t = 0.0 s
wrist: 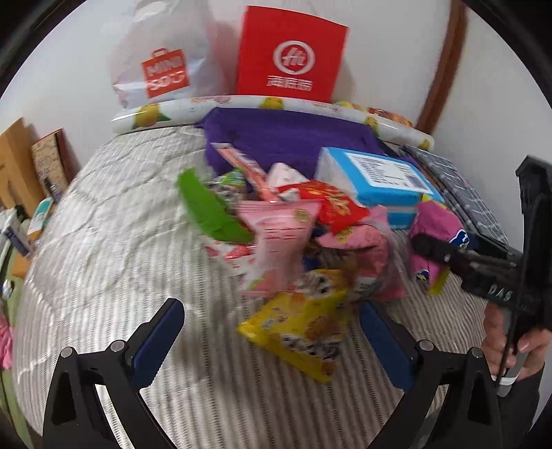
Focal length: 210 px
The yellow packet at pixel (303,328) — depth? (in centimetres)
12.2
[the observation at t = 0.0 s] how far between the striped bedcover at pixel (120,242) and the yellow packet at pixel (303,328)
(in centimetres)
19.0
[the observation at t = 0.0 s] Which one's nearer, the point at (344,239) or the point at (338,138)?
point at (344,239)
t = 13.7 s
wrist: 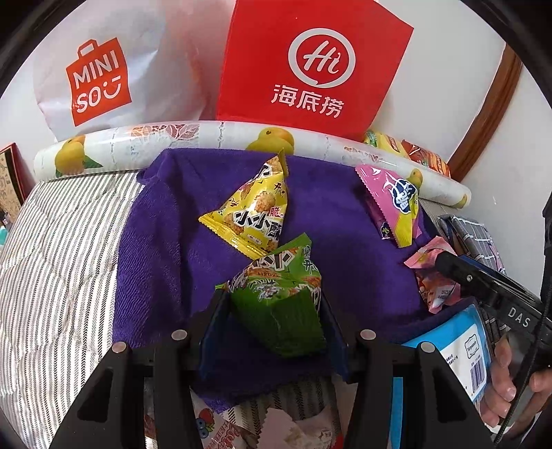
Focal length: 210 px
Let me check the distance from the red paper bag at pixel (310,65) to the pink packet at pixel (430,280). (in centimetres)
27.9
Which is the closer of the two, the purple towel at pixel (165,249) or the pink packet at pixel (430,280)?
purple towel
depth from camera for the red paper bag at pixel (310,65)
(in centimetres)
18.7
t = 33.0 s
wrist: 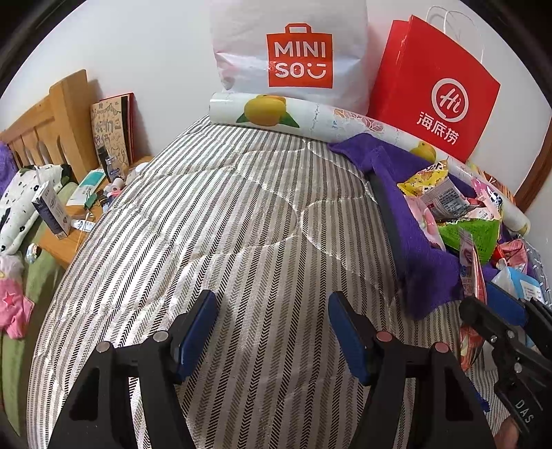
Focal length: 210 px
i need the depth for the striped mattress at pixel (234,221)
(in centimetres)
16.4
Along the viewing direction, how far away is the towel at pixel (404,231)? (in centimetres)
12.8
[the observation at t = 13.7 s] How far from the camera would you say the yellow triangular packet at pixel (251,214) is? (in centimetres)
15.8
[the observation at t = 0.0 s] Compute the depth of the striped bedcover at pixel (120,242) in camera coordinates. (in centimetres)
17.7
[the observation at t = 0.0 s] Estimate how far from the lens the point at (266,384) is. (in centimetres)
12.5
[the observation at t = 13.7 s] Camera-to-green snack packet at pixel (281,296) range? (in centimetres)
9.2
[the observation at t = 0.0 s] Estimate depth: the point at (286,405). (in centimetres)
11.6
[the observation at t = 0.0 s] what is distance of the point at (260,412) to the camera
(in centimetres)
11.0
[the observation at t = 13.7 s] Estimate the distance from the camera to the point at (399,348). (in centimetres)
6.7
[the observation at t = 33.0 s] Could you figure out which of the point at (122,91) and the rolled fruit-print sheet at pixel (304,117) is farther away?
point at (122,91)
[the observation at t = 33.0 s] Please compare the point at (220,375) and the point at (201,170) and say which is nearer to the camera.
point at (220,375)
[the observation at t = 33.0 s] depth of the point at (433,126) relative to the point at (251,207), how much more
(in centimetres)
7.8
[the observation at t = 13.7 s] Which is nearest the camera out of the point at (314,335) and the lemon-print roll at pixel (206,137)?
point at (314,335)
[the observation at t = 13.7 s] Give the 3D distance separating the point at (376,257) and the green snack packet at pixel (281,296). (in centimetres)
15.9
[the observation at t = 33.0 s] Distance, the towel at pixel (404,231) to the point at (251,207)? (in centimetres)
12.1
